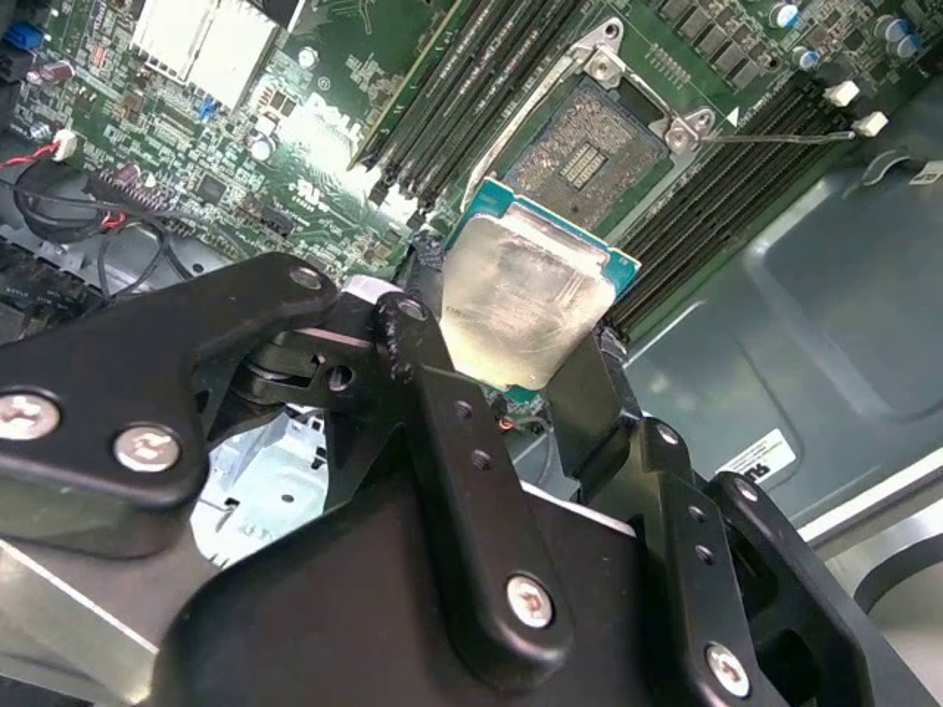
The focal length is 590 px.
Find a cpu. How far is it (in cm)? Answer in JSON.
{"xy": [525, 302], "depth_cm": 14.5}
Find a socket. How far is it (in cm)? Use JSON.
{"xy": [598, 140], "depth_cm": 25.5}
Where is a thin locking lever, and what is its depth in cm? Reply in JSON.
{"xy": [781, 137], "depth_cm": 24.6}
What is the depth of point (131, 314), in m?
0.076
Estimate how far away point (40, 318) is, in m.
0.230
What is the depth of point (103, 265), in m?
0.286
